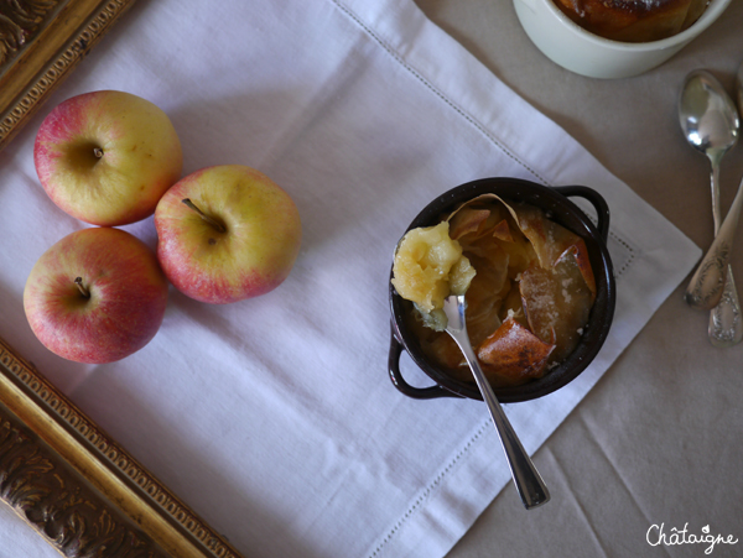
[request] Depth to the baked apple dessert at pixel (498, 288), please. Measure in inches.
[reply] approximately 11.8 inches
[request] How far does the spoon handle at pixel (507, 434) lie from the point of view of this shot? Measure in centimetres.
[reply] approximately 27.9 centimetres
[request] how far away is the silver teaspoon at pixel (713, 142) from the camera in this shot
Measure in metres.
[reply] approximately 0.325 metres
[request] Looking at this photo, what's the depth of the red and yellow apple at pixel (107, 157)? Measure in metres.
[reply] approximately 0.295 metres
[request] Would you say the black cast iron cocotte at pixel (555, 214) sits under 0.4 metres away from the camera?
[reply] yes
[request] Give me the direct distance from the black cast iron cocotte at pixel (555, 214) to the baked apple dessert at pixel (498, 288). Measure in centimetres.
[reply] approximately 4.7 centimetres
